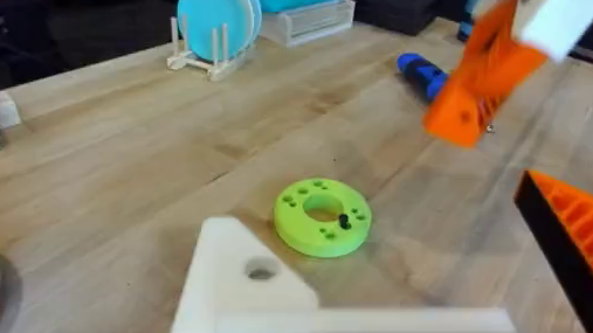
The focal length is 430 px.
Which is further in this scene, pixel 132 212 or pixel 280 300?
pixel 132 212

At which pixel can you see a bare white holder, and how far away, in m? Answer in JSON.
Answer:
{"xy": [247, 286], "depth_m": 0.105}

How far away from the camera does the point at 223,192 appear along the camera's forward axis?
16.70 inches

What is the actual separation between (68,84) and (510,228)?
56.1 cm

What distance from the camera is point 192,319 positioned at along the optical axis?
0.318ft

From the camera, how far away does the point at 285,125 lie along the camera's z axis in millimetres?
530

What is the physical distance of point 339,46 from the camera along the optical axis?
29.73 inches

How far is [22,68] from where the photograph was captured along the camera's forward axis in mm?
1384

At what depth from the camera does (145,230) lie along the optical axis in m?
0.377

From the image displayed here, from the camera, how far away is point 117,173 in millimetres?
437

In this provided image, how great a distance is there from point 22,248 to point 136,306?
11.5 centimetres

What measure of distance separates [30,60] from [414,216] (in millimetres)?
1395

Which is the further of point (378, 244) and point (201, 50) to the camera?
point (201, 50)

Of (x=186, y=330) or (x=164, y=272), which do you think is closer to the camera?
(x=186, y=330)

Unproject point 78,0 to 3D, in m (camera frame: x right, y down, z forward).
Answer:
(-1.649, -1.264, 3.313)

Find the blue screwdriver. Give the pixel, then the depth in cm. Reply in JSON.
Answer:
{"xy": [422, 73], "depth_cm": 61.4}

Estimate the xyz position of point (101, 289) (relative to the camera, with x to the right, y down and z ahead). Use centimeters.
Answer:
(-14.6, 9.2, 32.8)

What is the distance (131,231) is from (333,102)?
32.4 cm

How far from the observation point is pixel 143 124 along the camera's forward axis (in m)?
0.510
